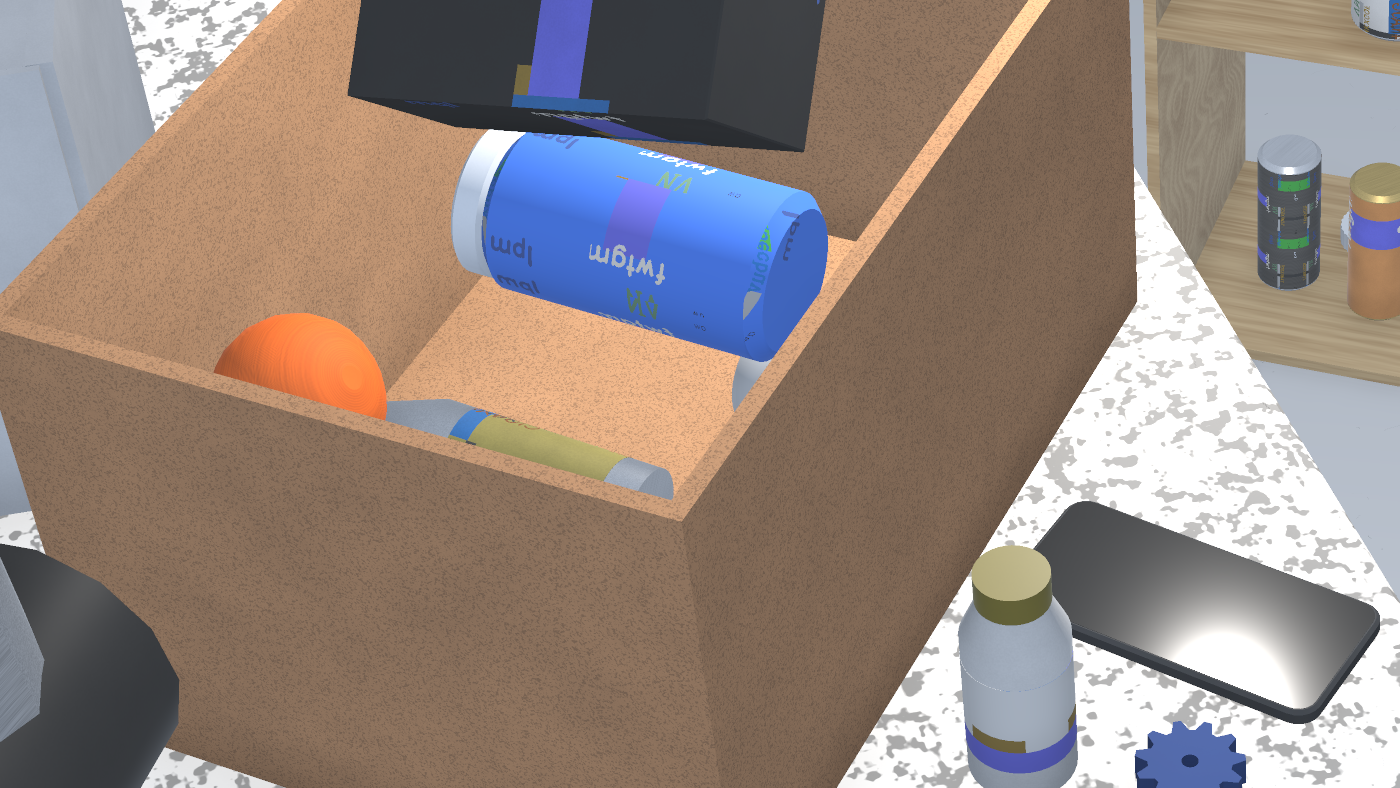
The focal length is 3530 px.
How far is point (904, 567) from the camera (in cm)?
140.4
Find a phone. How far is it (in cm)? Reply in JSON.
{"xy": [1204, 612], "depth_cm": 143.4}
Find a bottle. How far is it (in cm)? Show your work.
Position in the image: (1017, 674)
Endpoints: (961, 671), (1073, 664)
Apparent size = sqrt((1073 - 961)^2 + (671 - 664)^2) = 112 px
Physical size: about 4.3 cm
Distance from the camera = focal length * physical size / apparent size = 3530 * 4.3 / 112 = 135.5 cm
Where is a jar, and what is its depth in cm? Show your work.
Position in the image: (641, 238)
Endpoints: (615, 319), (662, 154)
Apparent size = sqrt((662 - 615)^2 + (319 - 154)^2) = 172 px
Physical size: about 7.2 cm
Distance from the camera = focal length * physical size / apparent size = 3530 * 7.2 / 172 = 147.8 cm
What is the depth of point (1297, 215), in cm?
296.0
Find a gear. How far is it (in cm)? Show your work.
Position in the image: (1190, 760)
Endpoints: (1135, 754), (1244, 754)
Apparent size = 1244 - 1135 = 109 px
Physical size: about 4.2 cm
Distance from the camera = focal length * physical size / apparent size = 3530 * 4.2 / 109 = 136.0 cm
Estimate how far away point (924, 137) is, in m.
1.581
